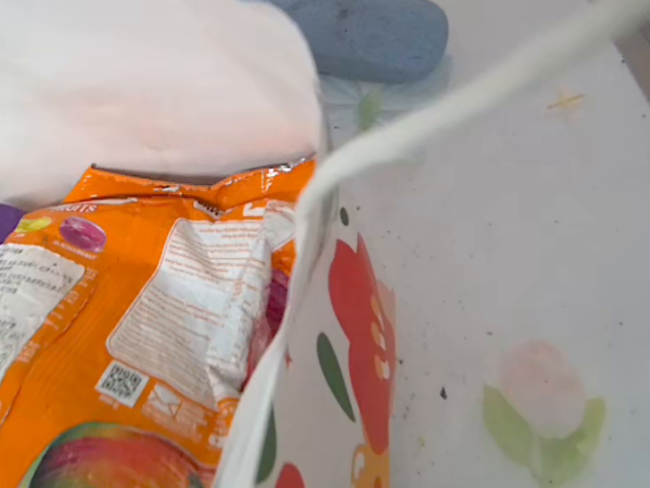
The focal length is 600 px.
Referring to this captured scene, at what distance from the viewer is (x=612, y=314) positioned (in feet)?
1.208

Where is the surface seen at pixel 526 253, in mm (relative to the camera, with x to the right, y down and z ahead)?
(112, 4, 383)

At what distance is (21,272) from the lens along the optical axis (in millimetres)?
178

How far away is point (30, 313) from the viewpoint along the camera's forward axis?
6.82 inches

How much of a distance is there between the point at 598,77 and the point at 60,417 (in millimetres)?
396

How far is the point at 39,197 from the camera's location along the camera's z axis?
21.1 cm

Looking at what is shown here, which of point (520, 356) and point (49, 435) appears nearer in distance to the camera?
point (49, 435)

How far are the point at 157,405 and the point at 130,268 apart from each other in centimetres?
4.3

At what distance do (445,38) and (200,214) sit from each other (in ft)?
0.922

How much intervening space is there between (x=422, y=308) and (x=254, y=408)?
277mm

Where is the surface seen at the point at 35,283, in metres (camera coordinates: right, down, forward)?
(-0.092, 0.012, 0.177)

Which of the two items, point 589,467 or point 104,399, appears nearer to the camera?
point 104,399

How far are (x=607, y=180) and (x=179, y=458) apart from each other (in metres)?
0.332

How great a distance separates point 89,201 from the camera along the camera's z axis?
0.621ft

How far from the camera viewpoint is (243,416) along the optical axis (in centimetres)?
10.1

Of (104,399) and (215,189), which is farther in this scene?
(215,189)

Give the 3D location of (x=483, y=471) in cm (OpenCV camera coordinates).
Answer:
(7.5, 10.7, 33.8)

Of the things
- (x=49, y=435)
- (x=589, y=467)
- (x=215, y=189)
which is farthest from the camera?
(x=589, y=467)

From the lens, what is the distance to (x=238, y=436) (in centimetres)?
9.7

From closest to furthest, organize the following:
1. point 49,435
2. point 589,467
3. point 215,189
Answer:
point 49,435 → point 215,189 → point 589,467

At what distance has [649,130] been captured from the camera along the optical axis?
41.1 centimetres

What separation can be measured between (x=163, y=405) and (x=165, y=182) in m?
0.070

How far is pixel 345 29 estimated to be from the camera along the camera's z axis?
1.353ft
